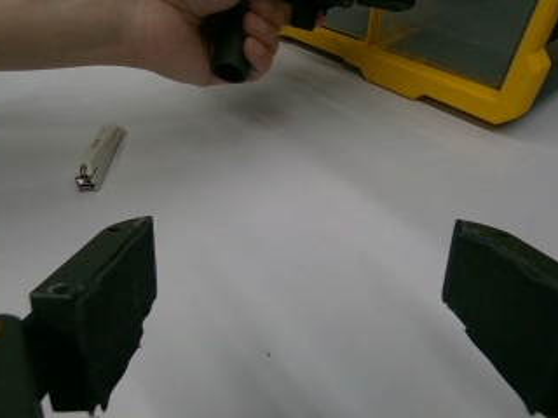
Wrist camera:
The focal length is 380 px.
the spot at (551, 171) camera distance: 0.244m
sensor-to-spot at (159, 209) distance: 0.224m
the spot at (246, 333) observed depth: 0.168m
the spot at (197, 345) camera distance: 0.164m
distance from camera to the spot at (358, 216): 0.218m
